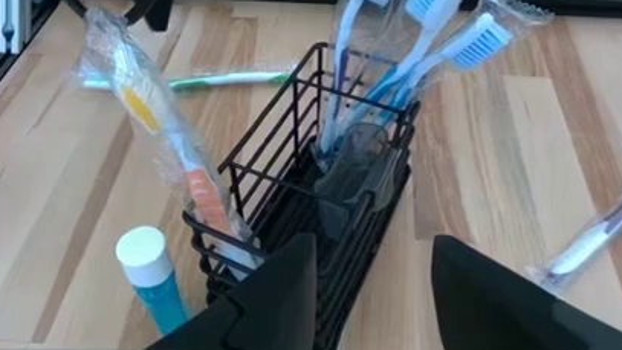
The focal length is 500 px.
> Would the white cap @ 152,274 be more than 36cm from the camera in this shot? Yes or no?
no
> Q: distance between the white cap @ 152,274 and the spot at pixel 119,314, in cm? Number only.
9.1
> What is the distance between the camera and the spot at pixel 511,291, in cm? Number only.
7.4
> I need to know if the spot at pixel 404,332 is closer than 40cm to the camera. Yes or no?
yes
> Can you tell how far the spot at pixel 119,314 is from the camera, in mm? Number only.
303
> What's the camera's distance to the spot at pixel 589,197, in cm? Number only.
35.4
